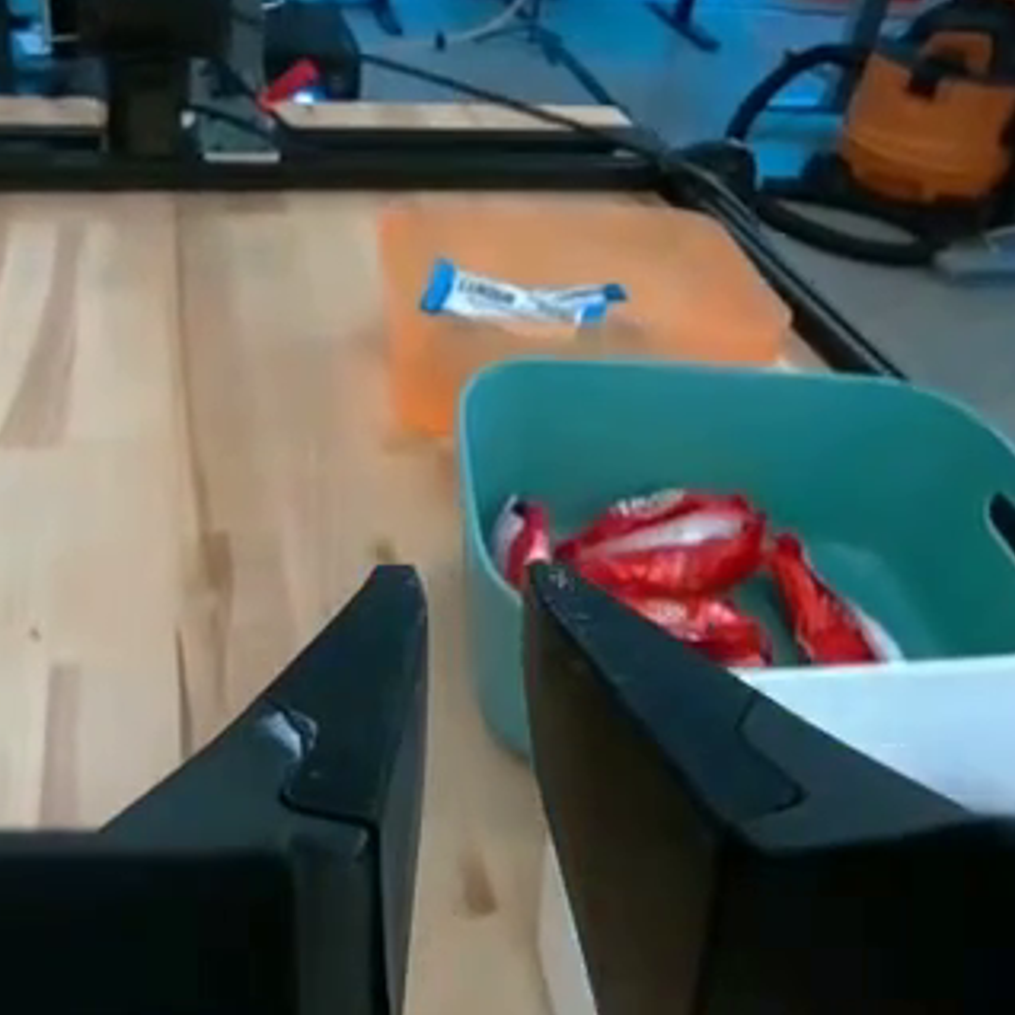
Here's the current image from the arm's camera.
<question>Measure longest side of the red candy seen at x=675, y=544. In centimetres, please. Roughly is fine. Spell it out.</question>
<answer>seven centimetres</answer>
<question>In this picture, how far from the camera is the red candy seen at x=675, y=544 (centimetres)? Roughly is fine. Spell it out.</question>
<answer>thirty-nine centimetres</answer>
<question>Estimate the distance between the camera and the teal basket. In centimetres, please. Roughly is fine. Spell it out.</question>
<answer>forty centimetres</answer>
